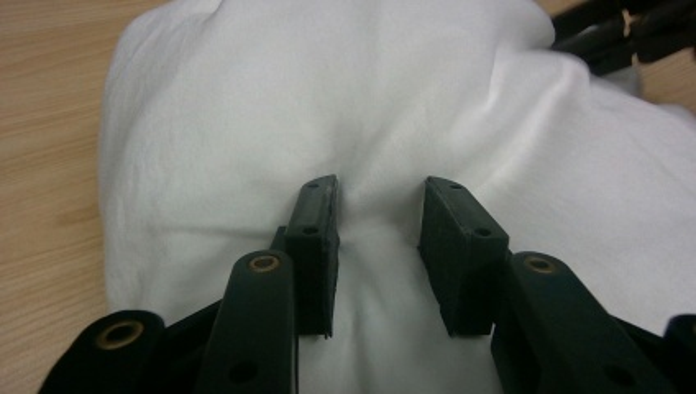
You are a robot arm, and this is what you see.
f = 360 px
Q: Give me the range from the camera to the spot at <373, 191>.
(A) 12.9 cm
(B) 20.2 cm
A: (A) 12.9 cm
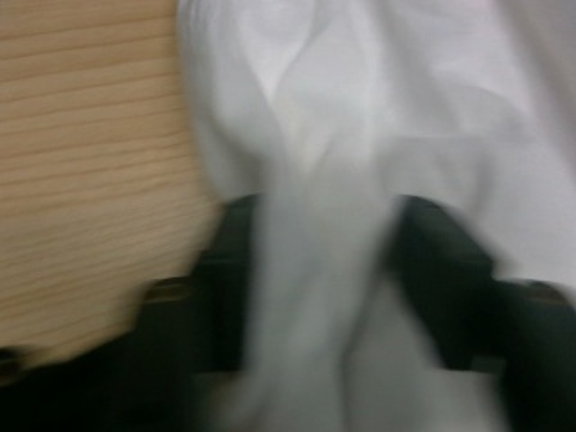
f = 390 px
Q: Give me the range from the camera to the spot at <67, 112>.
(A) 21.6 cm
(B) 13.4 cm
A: (B) 13.4 cm
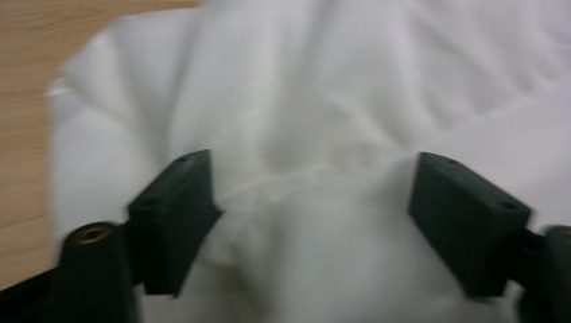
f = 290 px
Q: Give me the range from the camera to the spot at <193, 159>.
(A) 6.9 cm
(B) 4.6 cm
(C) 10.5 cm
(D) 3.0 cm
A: (C) 10.5 cm
